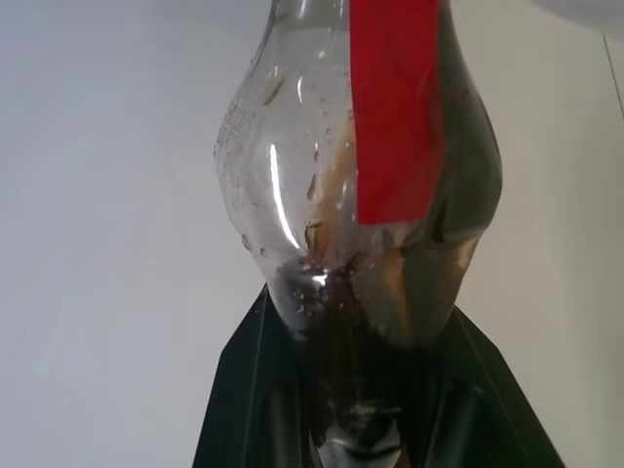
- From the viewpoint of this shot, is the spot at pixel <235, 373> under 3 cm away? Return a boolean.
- False
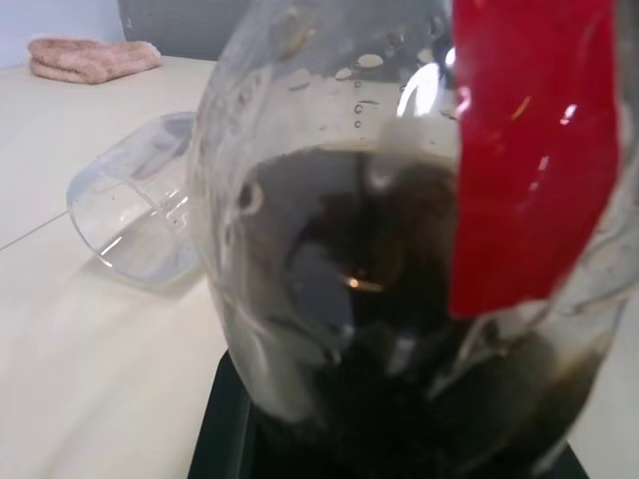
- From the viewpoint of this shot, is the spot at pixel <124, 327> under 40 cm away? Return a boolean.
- True
